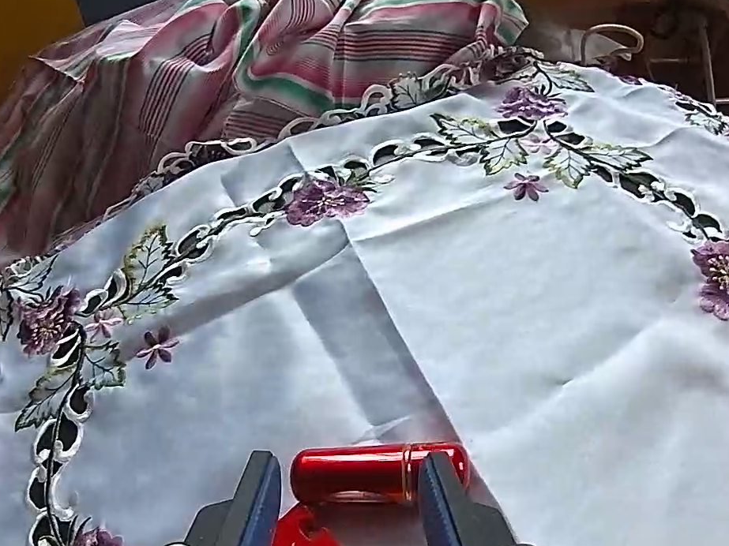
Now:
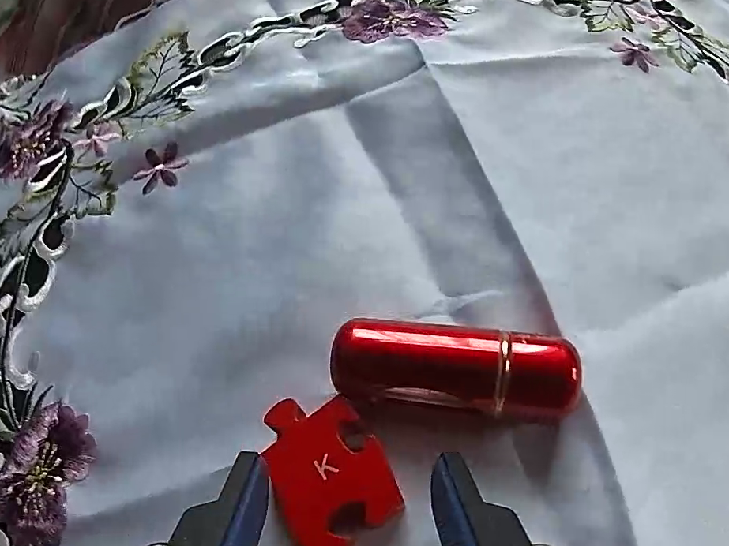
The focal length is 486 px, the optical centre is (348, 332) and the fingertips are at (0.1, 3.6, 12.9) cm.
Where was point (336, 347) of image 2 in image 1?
[293, 469]
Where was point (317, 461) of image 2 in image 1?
out of view
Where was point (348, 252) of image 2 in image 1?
[301, 403]
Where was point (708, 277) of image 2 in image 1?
[590, 367]
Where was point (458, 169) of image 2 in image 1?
[377, 328]
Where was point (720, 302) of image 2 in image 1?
[601, 385]
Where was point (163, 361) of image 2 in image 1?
[174, 494]
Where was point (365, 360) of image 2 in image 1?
[314, 477]
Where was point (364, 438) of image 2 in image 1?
[319, 530]
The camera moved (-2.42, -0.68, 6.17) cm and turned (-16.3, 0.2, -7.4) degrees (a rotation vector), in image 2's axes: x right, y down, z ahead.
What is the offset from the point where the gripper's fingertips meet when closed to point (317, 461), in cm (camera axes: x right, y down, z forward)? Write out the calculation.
Match in image 1: out of view, so can't triangulate
Depth ~ 13.2 cm
Right of the camera = (x - centre x) * depth / focal length = (317 - 348) * 13.2 / 486 = -0.8 cm
Down from the camera = (y - centre y) * depth / focal length = (461 - 332) * 13.2 / 486 = 3.5 cm
From the fingertips = (right, down, depth) - fingertips = (-0.8, 3.5, 13.2) - (0.1, 3.6, 12.9) = (-0.9, -0.1, 0.3) cm
If I closed now, would that point be between the fingertips? yes
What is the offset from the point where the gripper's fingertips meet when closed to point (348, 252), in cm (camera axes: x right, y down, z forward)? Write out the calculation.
Match in image 1: (301, 403)
Lens distortion: small
With the camera's turn undone = (301, 403) rotated by (16.3, -0.2, 7.4) degrees = (299, 257)
Parallax in x = 299 - 348 = -49 px
Pixels from centre = 299 - 348 = -49 px
Depth = (focal length * move right - pixels from centre * move ahead) / parallax = (486 * (-2.42) - (-49) * 6.17) / (-49) = (-1176.12 - (-302.33)) / (-49) = -873.79 / (-49) = 17.8 cm
Right of the camera = (x - centre x) * depth / focal length = (348 - 348) * 17.8 / 486 = 0.0 cm
Down from the camera = (y - centre y) * depth / focal length = (252 - 332) * 17.8 / 486 = -2.9 cm
From the fingertips = (right, down, depth) - fingertips = (0.0, -2.9, 17.8) - (0.1, 3.6, 12.9) = (-0.1, -6.5, 4.9) cm
If I closed now, would that point be between the fingertips? no
